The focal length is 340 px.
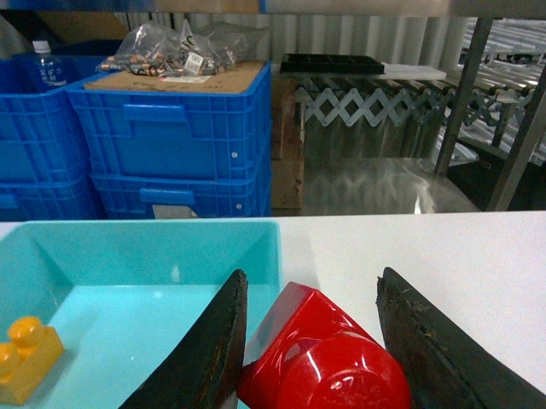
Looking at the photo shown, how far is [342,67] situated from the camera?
1522 millimetres

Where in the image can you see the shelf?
(384, 184)

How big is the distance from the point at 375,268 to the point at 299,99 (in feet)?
3.487

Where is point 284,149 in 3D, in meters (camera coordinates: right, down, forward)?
(0.022, -0.202, 1.081)

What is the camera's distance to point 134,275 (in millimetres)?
450

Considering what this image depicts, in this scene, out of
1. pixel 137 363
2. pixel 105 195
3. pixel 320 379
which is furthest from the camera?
pixel 105 195

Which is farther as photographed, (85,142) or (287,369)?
(85,142)

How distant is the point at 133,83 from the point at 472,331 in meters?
0.702

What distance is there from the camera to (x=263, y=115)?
2.496 ft

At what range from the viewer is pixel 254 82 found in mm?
654

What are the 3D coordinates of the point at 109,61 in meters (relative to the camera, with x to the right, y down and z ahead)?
(-0.365, -0.332, 0.743)

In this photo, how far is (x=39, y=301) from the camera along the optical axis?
42.9 cm

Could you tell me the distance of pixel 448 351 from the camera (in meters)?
0.067

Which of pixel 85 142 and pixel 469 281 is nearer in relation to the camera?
pixel 469 281

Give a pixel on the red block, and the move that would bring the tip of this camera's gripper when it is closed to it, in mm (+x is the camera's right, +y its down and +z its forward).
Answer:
[320, 361], offset (-1, 6, -33)

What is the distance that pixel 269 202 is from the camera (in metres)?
1.002

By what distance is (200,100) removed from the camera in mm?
562

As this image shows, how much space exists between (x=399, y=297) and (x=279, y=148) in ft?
3.201
